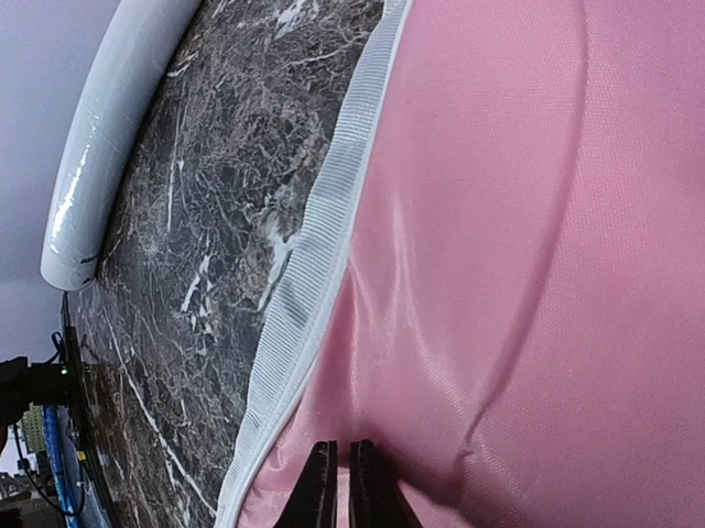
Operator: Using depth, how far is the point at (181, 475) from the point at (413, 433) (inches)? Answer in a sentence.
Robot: Taking depth into account, the point at (181, 475) and the point at (413, 433) are 6.4 in apart.
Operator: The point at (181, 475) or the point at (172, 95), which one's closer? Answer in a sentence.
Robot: Looking at the point at (172, 95) and the point at (181, 475), the camera sits closer to the point at (181, 475).
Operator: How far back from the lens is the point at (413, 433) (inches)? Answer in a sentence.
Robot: The point at (413, 433) is at a depth of 3.5 in.
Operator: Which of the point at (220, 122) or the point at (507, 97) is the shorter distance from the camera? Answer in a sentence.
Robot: Of the point at (220, 122) and the point at (507, 97), the shallower in depth is the point at (507, 97).
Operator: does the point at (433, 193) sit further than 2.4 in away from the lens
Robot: Yep.
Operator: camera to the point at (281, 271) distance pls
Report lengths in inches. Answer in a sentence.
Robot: Along the camera's viewing axis, the point at (281, 271) is 5.3 in out.
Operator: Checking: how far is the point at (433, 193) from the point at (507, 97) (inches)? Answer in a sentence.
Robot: The point at (433, 193) and the point at (507, 97) sit about 1.3 in from each other.
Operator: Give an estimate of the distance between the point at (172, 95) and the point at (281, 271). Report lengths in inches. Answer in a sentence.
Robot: The estimated distance from the point at (281, 271) to the point at (172, 95) is 8.2 in.
